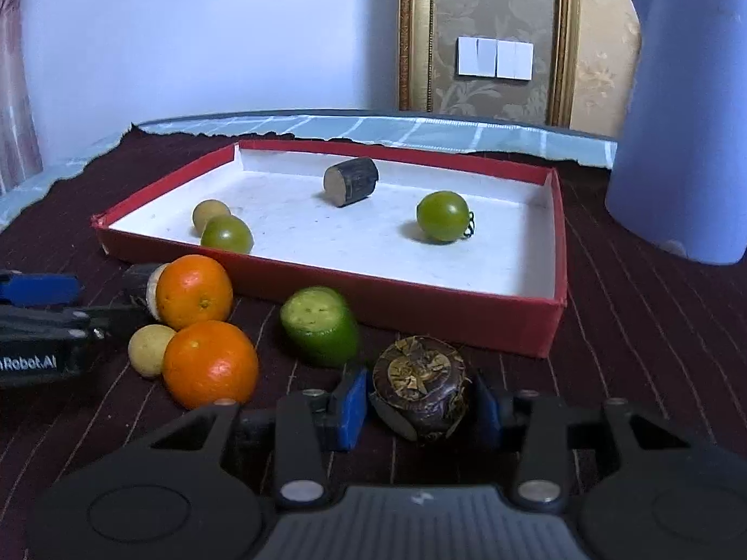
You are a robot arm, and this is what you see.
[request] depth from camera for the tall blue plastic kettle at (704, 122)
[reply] 22.8 centimeters
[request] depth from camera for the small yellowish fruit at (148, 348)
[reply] 15.5 centimeters
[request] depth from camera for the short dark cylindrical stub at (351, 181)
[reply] 30.1 centimeters
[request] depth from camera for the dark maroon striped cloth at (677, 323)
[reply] 20.4 centimeters
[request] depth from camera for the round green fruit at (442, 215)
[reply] 25.3 centimeters
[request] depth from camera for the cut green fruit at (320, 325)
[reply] 16.9 centimeters
